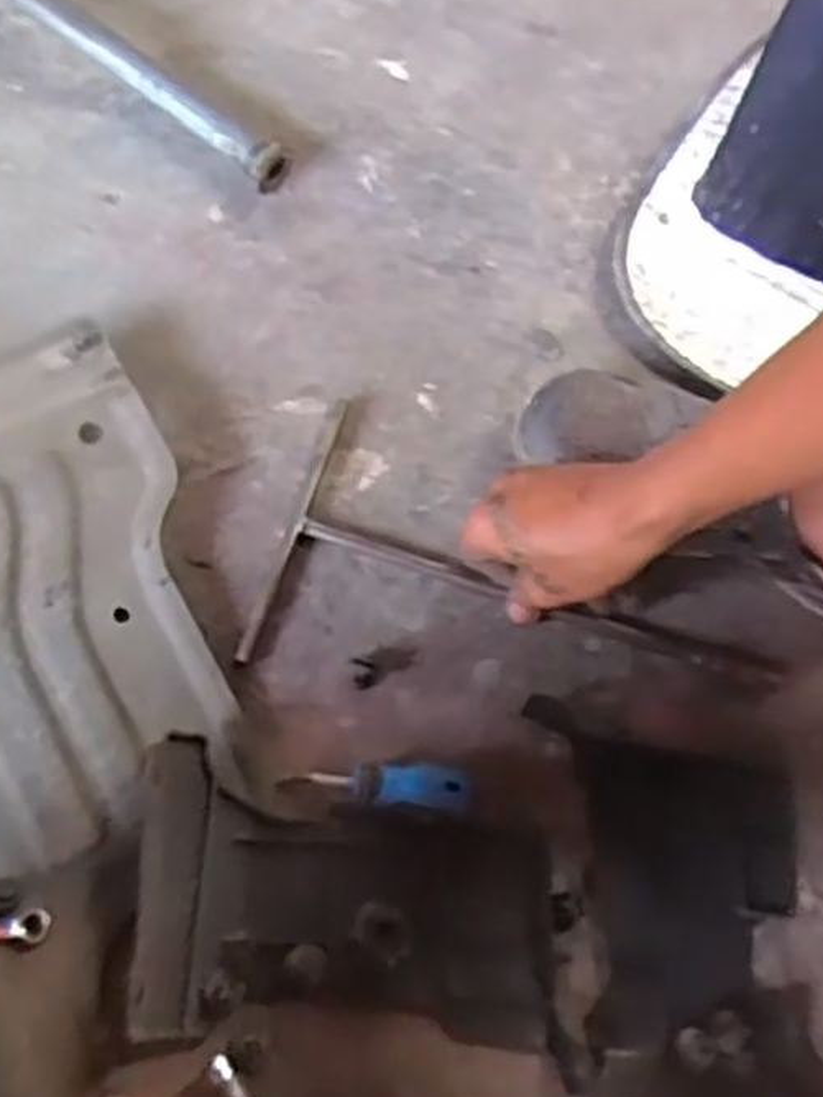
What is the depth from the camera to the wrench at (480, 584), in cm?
64.5
